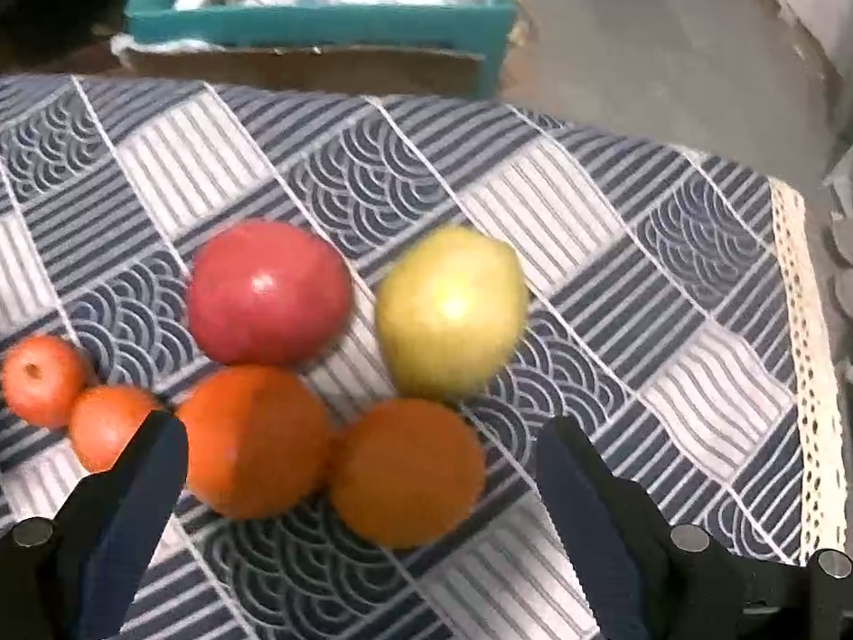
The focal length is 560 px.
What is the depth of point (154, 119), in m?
0.320
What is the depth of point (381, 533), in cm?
20.1
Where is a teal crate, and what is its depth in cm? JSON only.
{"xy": [474, 31], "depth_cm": 44.6}
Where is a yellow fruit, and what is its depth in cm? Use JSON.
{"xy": [454, 296], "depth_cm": 22.6}
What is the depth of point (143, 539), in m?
0.081
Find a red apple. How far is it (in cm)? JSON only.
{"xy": [269, 296], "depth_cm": 22.2}
